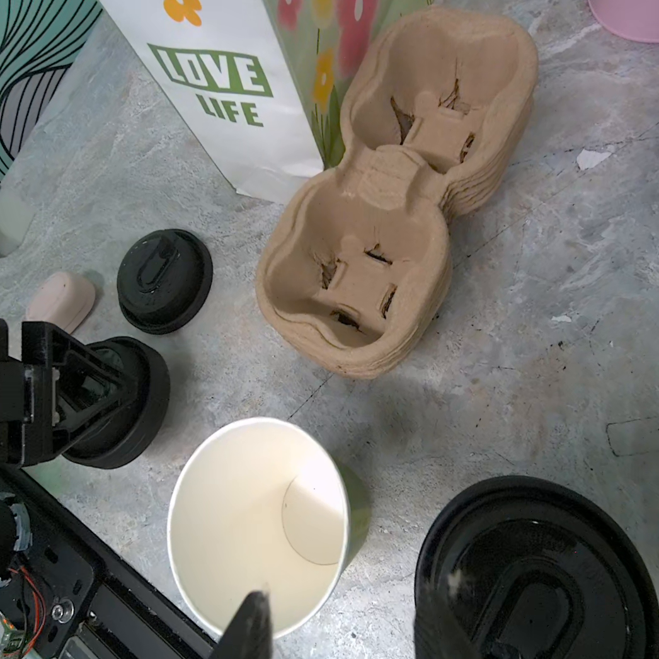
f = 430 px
> Suppose the lens faces north horizontally: is the fitted lid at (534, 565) more to the east or west of the image centre?
east
> If the camera turned toward the fitted lid and badly overshot, from which edge of the view would the fitted lid leave, left or right?
left
